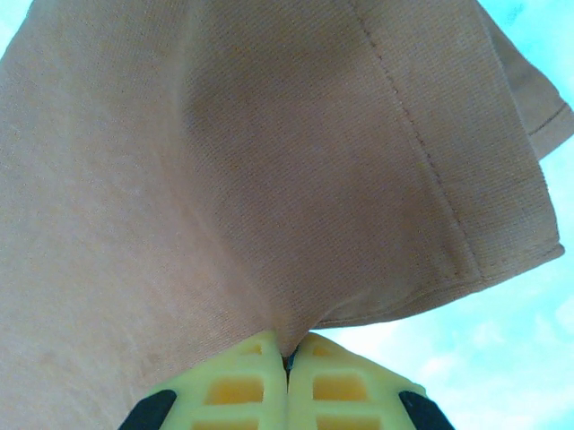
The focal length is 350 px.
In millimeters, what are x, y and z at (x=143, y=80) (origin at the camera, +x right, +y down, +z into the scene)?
(-55, -54, 136)

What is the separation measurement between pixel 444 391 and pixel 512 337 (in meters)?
0.040

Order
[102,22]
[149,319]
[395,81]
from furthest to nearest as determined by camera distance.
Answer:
[149,319] → [102,22] → [395,81]

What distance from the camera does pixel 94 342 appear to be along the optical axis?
0.186 metres

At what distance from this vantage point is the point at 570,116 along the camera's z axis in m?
0.116

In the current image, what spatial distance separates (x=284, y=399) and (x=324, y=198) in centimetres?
5.7

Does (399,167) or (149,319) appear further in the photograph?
(149,319)

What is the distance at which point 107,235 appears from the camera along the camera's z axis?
16.5 centimetres

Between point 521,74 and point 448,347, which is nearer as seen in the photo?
point 521,74

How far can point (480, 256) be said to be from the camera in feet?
0.351

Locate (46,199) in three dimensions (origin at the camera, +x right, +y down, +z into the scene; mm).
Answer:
(-116, -9, 168)

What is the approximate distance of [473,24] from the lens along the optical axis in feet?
0.297

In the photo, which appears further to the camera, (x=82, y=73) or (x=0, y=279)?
(x=0, y=279)

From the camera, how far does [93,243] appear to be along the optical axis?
6.62 inches

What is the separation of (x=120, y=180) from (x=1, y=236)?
0.263 feet

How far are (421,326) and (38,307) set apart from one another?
0.640ft

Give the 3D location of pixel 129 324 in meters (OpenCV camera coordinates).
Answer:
(-0.079, 0.053, 0.176)

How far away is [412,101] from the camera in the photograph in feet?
0.319

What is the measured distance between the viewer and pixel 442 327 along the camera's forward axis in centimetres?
15.1

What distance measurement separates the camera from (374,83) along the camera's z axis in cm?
9.8

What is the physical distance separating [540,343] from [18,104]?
0.246m

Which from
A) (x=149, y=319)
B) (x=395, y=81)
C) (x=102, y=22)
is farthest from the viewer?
(x=149, y=319)

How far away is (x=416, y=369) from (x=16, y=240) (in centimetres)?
20.6
